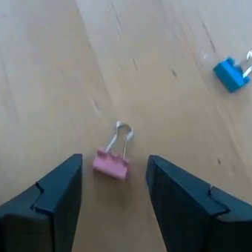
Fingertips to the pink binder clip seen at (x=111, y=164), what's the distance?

0.4 centimetres

